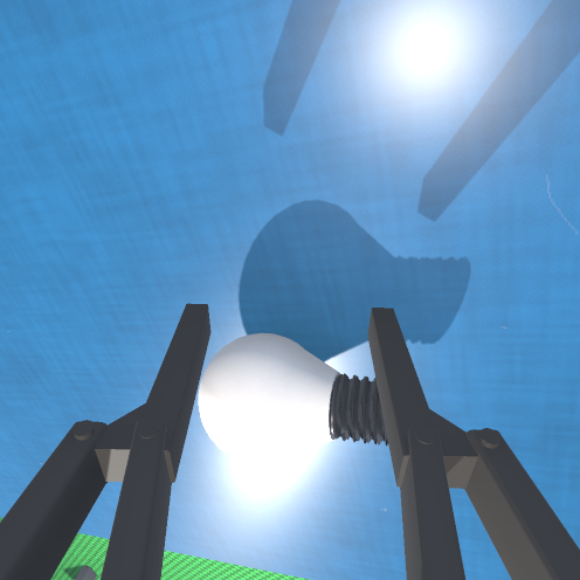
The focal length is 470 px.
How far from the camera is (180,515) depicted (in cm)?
34.3

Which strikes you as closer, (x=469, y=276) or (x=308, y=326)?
(x=469, y=276)

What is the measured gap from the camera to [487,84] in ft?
0.428

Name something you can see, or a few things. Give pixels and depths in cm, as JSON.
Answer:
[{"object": "bulb", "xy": [283, 401], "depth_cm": 17.2}]

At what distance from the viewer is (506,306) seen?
169 mm

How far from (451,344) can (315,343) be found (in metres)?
0.057

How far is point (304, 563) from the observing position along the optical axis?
0.329 metres

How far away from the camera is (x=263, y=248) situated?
185 mm

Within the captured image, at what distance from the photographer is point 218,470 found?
29.2 centimetres

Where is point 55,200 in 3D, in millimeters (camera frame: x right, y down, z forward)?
(-102, -39, 203)

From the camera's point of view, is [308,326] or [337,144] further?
[308,326]

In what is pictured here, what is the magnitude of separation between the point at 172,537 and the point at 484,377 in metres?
0.293

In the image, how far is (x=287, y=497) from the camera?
0.940ft

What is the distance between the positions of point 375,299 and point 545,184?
0.071m

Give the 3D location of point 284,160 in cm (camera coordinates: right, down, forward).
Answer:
(-0.2, -4.5, 16.1)

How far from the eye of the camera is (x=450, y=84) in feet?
0.436
